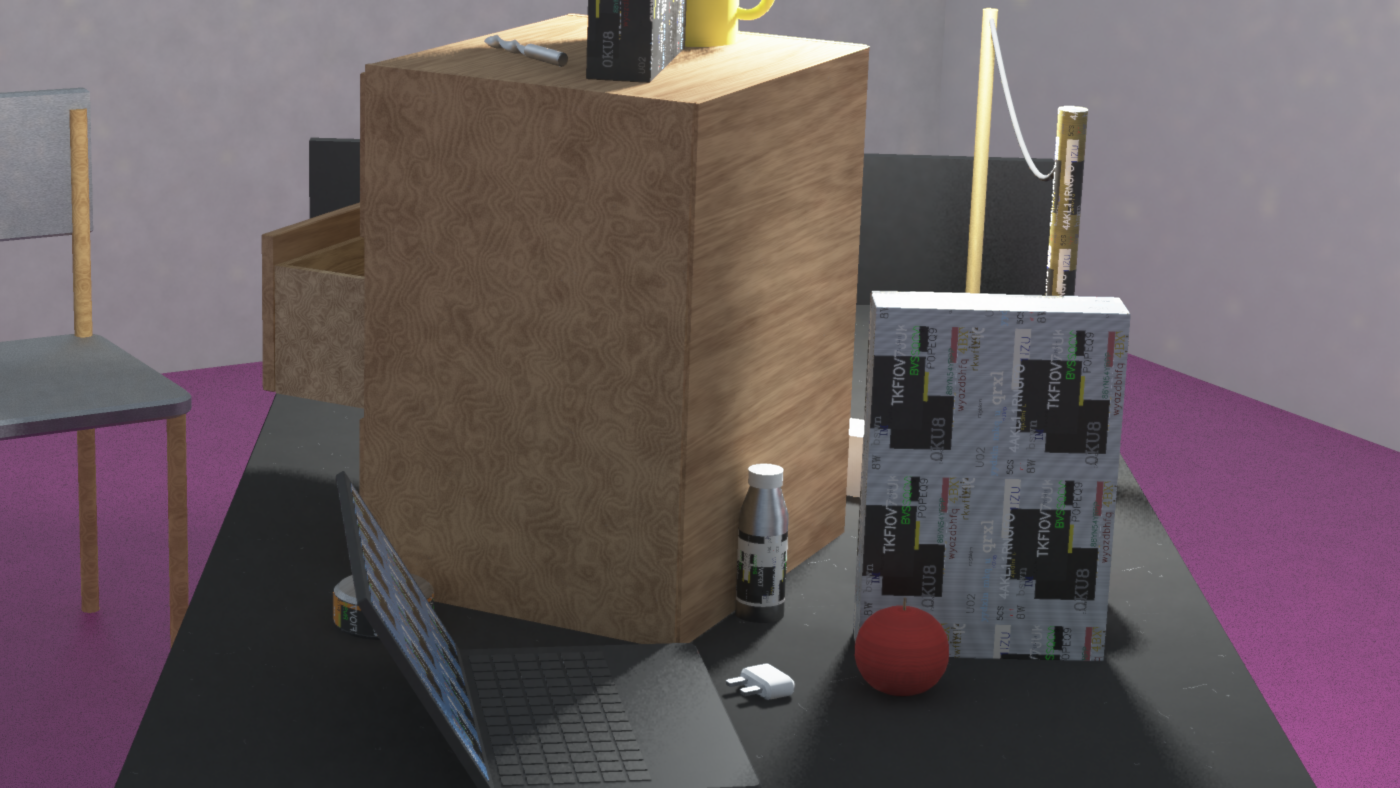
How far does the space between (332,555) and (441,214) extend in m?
0.38

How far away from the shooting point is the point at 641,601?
7.881 feet

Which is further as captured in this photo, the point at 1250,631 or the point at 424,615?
the point at 1250,631

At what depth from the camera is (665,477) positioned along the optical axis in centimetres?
236.3

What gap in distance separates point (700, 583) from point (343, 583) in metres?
0.31

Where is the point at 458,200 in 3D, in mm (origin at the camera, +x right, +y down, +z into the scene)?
(-203, -163, 2387)

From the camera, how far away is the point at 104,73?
5.72 m

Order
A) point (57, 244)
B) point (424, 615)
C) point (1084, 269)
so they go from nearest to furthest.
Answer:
point (424, 615), point (57, 244), point (1084, 269)

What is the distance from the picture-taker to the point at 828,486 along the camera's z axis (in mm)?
2661

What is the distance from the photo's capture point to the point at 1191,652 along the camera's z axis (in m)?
2.44

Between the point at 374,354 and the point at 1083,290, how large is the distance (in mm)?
4202

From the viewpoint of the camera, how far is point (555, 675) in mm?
2300

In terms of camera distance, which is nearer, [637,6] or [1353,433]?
[637,6]

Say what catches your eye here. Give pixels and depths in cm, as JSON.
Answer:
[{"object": "charger", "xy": [763, 682], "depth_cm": 229.8}, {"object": "box", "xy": [993, 468], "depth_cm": 236.0}]

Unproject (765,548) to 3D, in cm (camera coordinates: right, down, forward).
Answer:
(5.7, 13.4, 245.2)

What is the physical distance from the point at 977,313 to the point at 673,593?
0.35 m

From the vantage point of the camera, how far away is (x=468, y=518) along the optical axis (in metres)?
2.46

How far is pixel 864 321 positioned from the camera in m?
3.51
